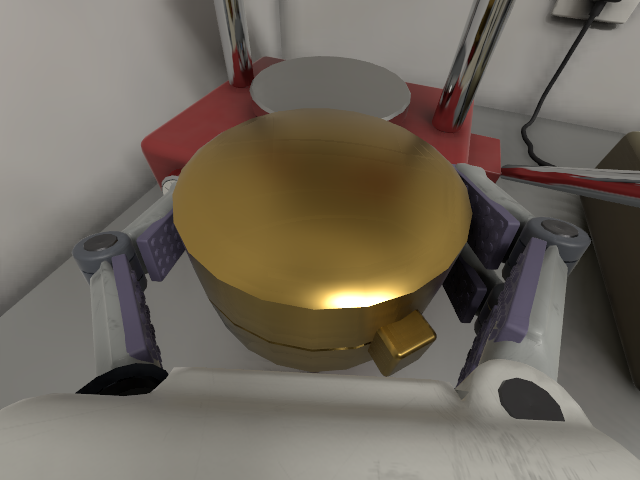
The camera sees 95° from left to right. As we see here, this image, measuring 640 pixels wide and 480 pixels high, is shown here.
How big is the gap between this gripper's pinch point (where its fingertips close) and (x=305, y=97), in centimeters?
15.0

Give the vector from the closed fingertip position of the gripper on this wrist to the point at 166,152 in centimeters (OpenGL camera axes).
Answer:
(-12.3, 5.7, -10.3)

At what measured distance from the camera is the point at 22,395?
0.196m

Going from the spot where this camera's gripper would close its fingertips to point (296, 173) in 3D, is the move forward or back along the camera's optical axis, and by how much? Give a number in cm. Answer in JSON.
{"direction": "back", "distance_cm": 2.9}

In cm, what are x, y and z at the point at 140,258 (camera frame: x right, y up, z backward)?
(-6.1, -0.6, -10.0)

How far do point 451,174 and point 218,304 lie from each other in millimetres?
92

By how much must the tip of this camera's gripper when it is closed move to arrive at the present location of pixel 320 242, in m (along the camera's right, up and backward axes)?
(0.000, -0.014, 0.048)

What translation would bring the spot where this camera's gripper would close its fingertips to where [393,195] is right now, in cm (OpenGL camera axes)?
(2.3, 0.2, 3.4)

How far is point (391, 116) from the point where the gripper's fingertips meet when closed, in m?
0.136

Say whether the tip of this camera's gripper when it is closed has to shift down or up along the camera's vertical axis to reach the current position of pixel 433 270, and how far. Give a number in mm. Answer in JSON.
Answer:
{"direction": "down", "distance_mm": 21}

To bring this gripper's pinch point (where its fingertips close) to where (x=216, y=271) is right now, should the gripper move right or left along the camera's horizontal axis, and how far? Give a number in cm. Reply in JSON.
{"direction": "left", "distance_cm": 2.8}

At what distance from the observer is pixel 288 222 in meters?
0.086

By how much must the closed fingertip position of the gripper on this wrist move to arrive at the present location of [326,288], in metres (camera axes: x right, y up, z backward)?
(0.001, -0.025, 0.056)

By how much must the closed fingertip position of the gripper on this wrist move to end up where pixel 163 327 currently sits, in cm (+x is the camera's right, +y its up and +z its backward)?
(-12.3, -8.2, -9.9)

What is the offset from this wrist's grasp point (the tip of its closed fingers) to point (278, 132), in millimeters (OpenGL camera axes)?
(-17, 31, 12)

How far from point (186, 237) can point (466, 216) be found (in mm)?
87

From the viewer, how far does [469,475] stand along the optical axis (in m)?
0.031

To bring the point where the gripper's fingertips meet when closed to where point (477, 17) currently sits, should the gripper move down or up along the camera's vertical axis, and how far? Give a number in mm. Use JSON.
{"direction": "up", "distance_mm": 137}

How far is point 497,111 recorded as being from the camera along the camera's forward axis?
1.573 ft

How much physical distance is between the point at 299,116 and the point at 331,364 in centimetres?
10.2
